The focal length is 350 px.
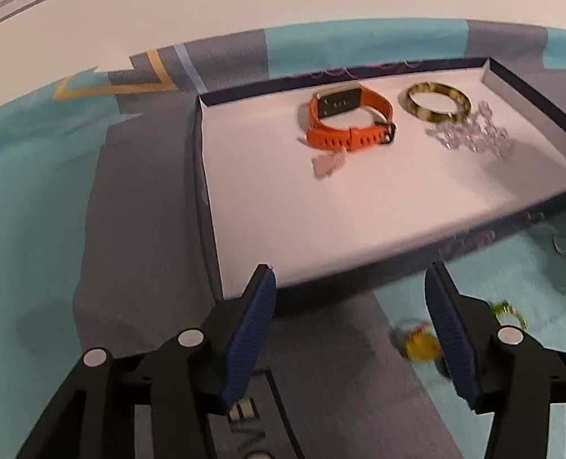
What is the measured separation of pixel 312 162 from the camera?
0.23m

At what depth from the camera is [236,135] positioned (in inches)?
10.37

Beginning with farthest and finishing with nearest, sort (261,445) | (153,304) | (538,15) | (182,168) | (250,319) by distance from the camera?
(538,15), (182,168), (153,304), (261,445), (250,319)

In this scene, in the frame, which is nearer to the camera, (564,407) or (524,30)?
(564,407)

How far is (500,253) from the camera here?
0.17 meters

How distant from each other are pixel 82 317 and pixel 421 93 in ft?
1.07

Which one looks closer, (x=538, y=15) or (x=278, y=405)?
(x=278, y=405)

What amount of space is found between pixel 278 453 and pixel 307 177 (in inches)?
6.59

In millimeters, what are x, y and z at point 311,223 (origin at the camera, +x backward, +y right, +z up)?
(-204, 17, 3)

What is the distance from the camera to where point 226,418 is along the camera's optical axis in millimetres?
139

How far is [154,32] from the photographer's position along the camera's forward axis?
0.29 m

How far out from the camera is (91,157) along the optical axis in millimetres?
267

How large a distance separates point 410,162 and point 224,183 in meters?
0.13

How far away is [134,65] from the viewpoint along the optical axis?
298mm

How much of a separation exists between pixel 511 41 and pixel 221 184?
0.43 meters

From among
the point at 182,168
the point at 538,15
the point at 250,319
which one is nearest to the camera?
the point at 250,319

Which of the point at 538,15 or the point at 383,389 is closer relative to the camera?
the point at 383,389

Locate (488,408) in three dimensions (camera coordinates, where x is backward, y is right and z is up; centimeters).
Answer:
(-6.1, 4.4, -4.3)

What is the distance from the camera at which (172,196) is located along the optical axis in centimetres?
22.8

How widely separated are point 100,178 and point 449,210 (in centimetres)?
25.8

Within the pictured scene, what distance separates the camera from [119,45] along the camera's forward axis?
0.967 ft

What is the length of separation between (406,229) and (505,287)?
69mm

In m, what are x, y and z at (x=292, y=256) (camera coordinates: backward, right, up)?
(-0.190, 0.005, -0.015)
